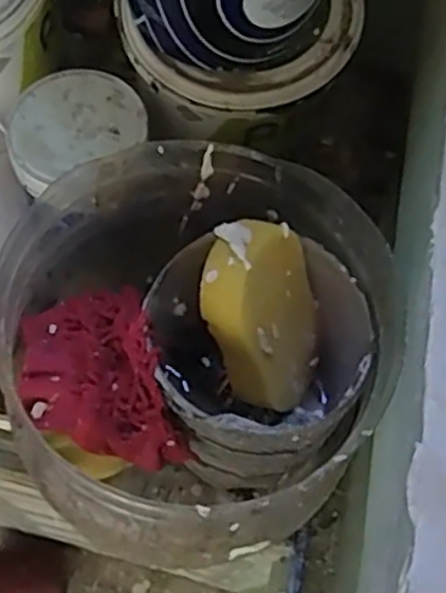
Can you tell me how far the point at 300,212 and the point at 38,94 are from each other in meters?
0.220

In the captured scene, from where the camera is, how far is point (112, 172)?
0.477 metres

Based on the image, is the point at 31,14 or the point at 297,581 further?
the point at 297,581

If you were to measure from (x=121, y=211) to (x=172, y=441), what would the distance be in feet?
0.543

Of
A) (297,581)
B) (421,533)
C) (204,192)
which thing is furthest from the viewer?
(297,581)

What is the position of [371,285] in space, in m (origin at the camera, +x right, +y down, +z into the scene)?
(0.089, -0.008, 0.457)

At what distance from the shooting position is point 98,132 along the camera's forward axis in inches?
20.81

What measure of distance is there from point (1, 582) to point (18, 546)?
0.051 m

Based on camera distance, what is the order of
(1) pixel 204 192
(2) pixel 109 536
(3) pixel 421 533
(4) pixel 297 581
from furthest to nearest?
(4) pixel 297 581 > (1) pixel 204 192 > (2) pixel 109 536 > (3) pixel 421 533

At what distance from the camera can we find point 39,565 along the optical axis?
1.005m

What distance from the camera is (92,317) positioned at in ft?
1.601

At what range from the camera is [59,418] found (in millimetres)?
460

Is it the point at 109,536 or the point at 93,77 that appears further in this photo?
the point at 93,77

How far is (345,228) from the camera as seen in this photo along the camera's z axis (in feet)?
1.538

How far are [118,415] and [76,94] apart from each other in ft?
0.801

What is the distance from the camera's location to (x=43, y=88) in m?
0.540

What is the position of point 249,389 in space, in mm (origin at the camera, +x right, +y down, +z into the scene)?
(16, 62, 508)

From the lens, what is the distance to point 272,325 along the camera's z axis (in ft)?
1.560

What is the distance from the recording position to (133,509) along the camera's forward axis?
40.3 cm

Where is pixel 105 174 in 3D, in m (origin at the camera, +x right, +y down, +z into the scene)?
(-0.079, -0.081, 0.476)

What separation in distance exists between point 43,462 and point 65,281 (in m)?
0.162

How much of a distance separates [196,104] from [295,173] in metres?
0.101

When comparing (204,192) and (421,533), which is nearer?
(421,533)
